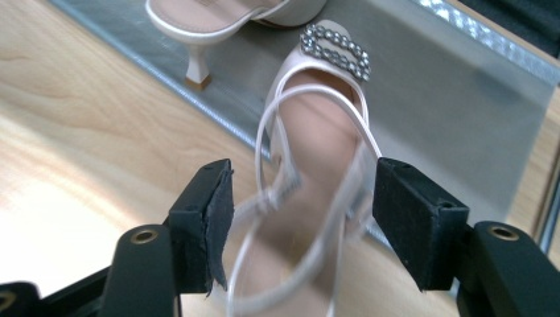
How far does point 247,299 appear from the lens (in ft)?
0.599

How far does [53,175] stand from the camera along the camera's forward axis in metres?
0.194

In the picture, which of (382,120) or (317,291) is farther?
(382,120)

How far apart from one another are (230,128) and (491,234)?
18.6 cm

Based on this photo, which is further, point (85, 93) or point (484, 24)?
point (484, 24)

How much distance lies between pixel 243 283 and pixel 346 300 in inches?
2.75

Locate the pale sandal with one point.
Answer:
[317,132]

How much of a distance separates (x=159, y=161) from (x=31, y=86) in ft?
0.378

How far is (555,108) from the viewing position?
0.280 m

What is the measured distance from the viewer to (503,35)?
30.7 cm

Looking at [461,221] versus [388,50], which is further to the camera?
[388,50]

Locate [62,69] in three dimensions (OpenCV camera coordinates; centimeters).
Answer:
(-17.1, -7.0, 22.4)

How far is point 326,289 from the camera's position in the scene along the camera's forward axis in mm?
187

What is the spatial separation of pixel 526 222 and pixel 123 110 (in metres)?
0.332

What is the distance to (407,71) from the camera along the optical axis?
27.1 cm

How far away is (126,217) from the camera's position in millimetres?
191

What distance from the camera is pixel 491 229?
0.065m

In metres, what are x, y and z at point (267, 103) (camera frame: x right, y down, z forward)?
(-0.010, -0.044, 0.234)
